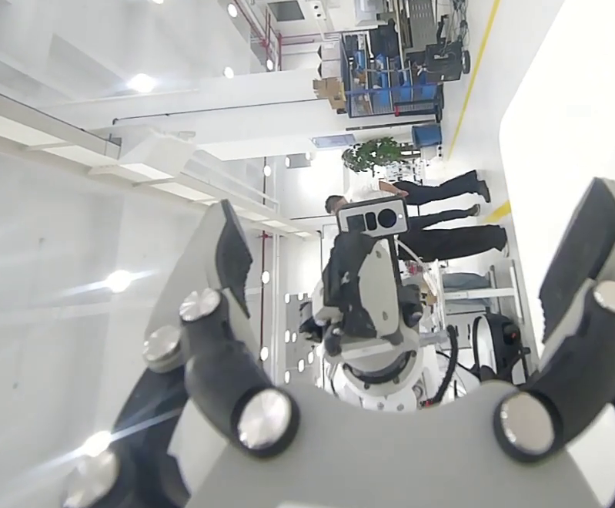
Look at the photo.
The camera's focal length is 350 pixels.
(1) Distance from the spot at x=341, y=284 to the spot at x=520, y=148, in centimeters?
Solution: 44.9 cm
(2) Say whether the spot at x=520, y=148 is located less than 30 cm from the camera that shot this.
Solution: no
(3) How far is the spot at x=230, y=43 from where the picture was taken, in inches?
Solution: 233.8 in
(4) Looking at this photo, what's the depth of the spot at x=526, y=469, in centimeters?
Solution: 5.6 cm
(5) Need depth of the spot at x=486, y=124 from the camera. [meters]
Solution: 2.682 m
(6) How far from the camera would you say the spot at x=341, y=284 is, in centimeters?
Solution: 19.4 cm
